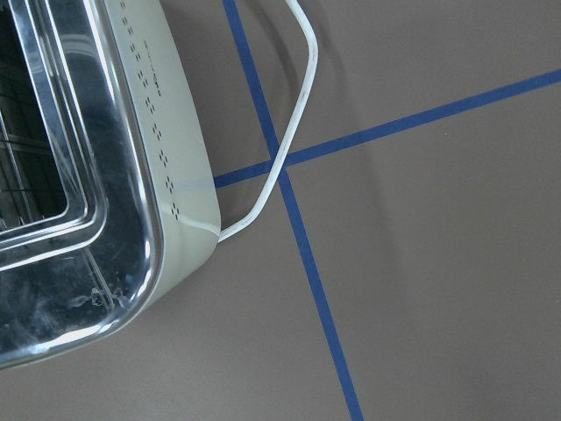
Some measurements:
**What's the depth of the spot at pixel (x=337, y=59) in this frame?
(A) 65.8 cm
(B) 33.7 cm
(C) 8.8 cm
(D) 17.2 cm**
(B)

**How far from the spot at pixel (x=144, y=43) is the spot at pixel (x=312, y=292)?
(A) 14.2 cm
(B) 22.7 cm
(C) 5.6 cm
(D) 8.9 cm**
(B)

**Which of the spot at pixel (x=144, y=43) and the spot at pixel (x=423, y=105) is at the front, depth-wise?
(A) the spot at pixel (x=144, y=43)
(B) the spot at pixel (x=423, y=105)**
(A)

